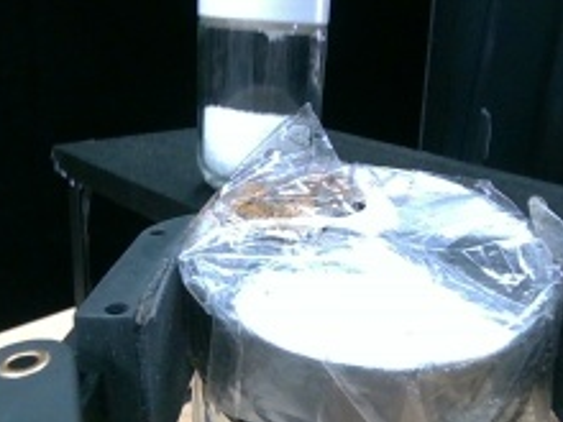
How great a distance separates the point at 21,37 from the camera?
3.637 ft

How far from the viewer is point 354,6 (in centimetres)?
143.3

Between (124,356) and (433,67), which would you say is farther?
(433,67)

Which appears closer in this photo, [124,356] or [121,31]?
[124,356]

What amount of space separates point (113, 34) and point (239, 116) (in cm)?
109.6

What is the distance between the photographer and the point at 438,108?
1.54 metres

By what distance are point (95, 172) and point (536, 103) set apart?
1864mm

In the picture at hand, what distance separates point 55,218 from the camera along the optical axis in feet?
4.19

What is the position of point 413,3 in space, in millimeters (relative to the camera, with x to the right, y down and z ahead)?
(322, -504, 1340)

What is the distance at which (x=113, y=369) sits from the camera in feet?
0.22

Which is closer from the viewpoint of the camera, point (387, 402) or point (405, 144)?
point (387, 402)

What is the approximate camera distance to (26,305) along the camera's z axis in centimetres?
130.0

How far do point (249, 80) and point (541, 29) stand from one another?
1.76 m

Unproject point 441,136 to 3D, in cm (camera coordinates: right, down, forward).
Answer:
(45.2, -20.9, 154.9)

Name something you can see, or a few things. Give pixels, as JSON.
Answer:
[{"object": "jar", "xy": [382, 346]}]

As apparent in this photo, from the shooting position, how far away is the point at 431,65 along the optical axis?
1.52 meters

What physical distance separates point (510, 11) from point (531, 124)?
523mm

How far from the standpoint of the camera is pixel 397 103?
4.665ft
